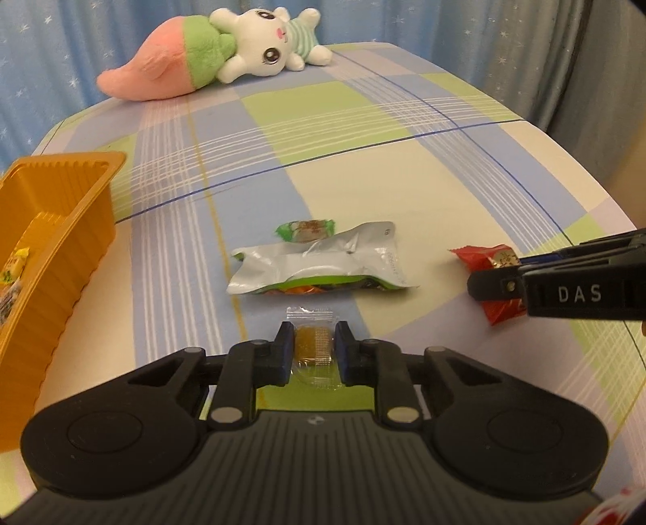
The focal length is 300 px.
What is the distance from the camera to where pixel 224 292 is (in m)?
0.19

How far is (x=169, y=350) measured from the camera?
166 millimetres

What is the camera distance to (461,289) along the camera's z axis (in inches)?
7.41

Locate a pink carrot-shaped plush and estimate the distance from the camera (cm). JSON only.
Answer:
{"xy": [161, 72], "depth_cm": 31.7}

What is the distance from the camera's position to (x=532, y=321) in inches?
6.69

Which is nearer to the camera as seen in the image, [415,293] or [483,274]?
[483,274]

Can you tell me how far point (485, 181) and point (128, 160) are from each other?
0.39 m

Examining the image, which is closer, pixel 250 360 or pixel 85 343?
pixel 250 360

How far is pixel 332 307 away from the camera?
0.18 m

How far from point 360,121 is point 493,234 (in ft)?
0.63

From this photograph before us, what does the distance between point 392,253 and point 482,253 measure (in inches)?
2.43

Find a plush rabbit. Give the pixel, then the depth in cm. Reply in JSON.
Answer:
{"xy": [262, 44], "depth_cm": 35.7}

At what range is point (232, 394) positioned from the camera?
0.07 m

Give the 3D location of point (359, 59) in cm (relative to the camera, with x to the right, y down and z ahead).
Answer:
(8.1, -36.3, 46.6)

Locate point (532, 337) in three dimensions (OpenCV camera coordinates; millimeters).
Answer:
(149, 56, 162)

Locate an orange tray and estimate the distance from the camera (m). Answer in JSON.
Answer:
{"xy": [76, 225], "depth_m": 0.157}

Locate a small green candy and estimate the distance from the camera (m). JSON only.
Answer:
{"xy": [306, 229], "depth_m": 0.203}

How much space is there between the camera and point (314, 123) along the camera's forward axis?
0.31 m

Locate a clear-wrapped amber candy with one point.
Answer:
(314, 346)

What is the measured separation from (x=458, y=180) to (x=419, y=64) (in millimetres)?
365

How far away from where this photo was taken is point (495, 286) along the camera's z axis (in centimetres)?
14.9

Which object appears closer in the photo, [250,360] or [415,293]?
[250,360]

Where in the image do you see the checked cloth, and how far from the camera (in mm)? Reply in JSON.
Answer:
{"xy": [403, 193], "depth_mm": 244}
